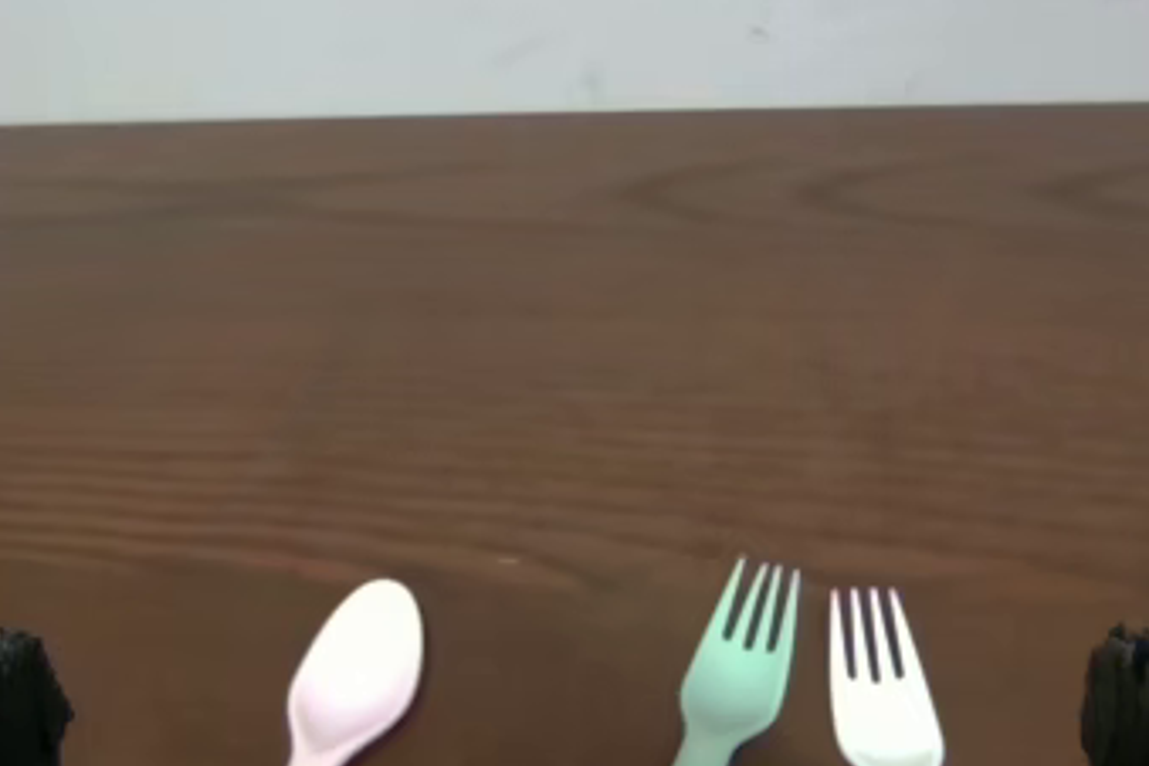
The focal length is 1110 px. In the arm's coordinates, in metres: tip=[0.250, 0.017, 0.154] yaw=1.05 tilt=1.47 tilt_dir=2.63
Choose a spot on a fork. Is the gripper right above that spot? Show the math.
Fork: at (886, 727)
Going straight down, the gripper lands: below the picture
Error right in the picture ≈ 0.074 m
Error up in the picture ≈ 0.115 m
Picture right, in the arm's axes = (cos(yaw), sin(yaw)) = (cos(1.05), sin(1.05)) = (0.498, 0.867)
Picture up, in the arm's axes = (-sin(yaw), cos(yaw)) = (-0.867, 0.498)
Move = error right × picture right + error up × picture up = 0.074 × (0.498, 0.867) + 0.115 × (-0.867, 0.498) = (-0.063, 0.121) m
New position = tip + move = (0.250, 0.017) + (-0.063, 0.121) = (0.187, 0.138) m
Length of the move = √((-0.063)² + 0.121²) = 0.136 m
Lined up (within 0.02 m)? 0.136 ≥ 0.02, so no
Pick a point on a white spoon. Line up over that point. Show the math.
White spoon: at (354, 689)
Going straight down, the gripper lands: below the picture
Error right in the picture ≈ -0.063 m
Error up in the picture ≈ 0.130 m
Picture right, in the arm's axes = (cos(yaw), sin(yaw)) = (cos(1.05), sin(1.05)) = (0.498, 0.867)
Picture up, in the arm's axes = (-sin(yaw), cos(yaw)) = (-0.867, 0.498)
Move = error right × picture right + error up × picture up = -0.063 × (0.498, 0.867) + 0.130 × (-0.867, 0.498) = (-0.144, 0.010) m
New position = tip + move = (0.250, 0.017) + (-0.144, 0.010) = (0.106, 0.027) m
Length of the move = √((-0.144)² + 0.010²) = 0.144 m
Lined up to begin with (within 0.02 m)? 0.144 ≥ 0.02, so no
